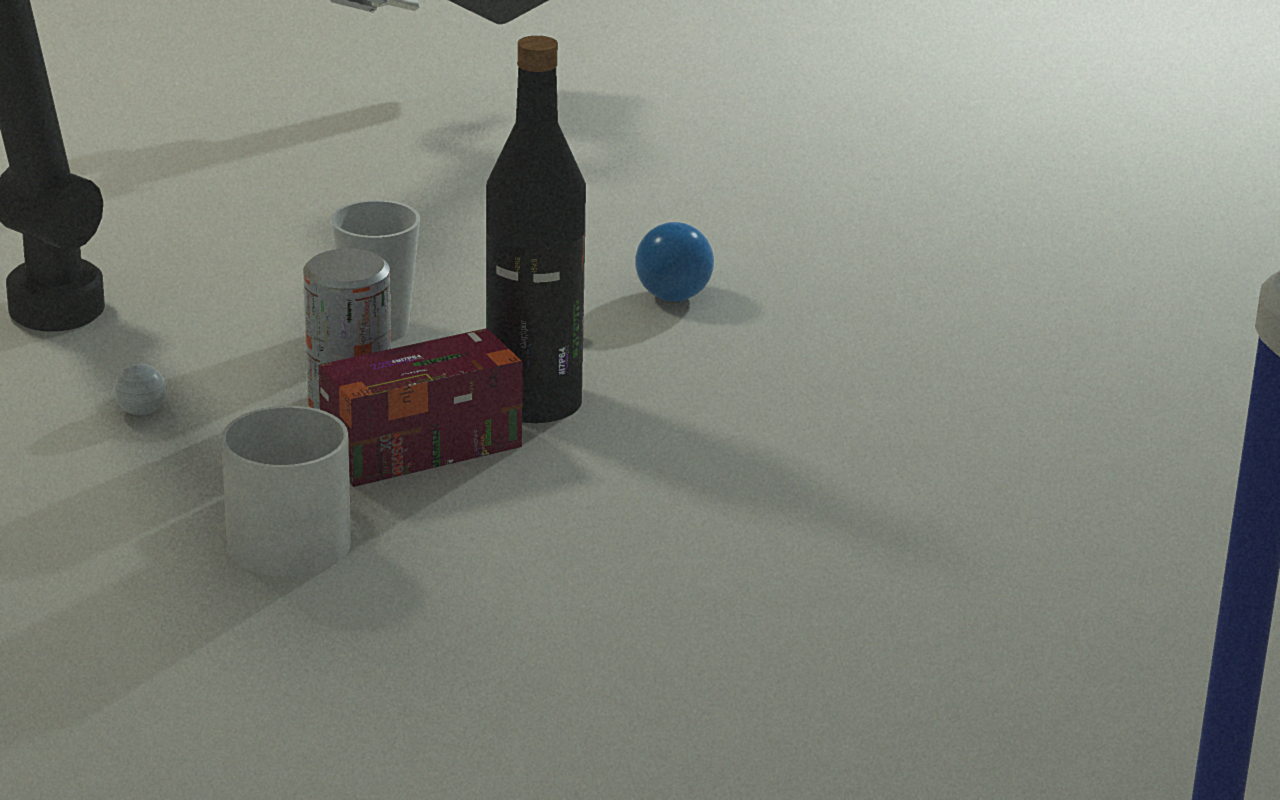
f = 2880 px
the bottle @ 538,243 depth (from camera) (meters): 2.2
distance from camera to the box @ 425,404 (meters): 2.1
camera depth of pixel 248,435 (meters): 2.1
the ball @ 140,389 z distance from camera (meters): 2.2
direct distance the mug @ 286,490–pixel 282,454 (meters): 0.1
the mug @ 286,490 z distance from camera (meters): 2.0
distance from camera to pixel 77,148 (meters): 2.7
depth difference (pixel 453,44 farther than pixel 393,398) (meters): 0.8
